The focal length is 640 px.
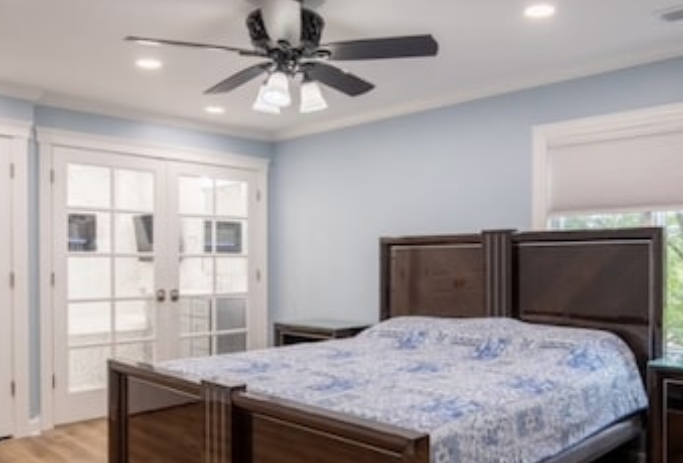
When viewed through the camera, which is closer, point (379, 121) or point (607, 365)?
point (607, 365)

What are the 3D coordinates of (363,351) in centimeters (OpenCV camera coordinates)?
(14, 73, 382)

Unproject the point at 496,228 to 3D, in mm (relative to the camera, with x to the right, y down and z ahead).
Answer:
(1084, -16, 4405)

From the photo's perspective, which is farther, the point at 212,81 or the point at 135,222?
the point at 135,222

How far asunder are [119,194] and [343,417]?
11.7 feet

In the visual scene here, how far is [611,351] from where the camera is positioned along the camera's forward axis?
3.38 m

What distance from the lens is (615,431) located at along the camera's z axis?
3.16m

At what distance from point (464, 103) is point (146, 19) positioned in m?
2.33

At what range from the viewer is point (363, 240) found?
535 centimetres

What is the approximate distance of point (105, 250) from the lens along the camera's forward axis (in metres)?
5.01

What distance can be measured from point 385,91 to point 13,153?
8.72 feet

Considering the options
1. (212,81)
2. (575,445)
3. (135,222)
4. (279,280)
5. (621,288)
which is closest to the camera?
(575,445)

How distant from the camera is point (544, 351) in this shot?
343 cm

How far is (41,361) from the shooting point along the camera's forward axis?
15.3ft

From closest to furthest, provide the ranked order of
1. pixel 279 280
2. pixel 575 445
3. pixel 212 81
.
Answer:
1. pixel 575 445
2. pixel 212 81
3. pixel 279 280

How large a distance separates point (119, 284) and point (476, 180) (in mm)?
2885

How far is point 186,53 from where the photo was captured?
3797mm

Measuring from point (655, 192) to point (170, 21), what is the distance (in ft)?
9.39

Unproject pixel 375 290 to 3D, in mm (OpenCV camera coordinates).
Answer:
(288, 499, 5245)

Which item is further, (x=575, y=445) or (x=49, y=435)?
(x=49, y=435)

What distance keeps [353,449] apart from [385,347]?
1883mm

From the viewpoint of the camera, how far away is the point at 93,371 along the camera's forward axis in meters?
4.95

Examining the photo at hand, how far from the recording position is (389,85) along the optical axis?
4486 mm
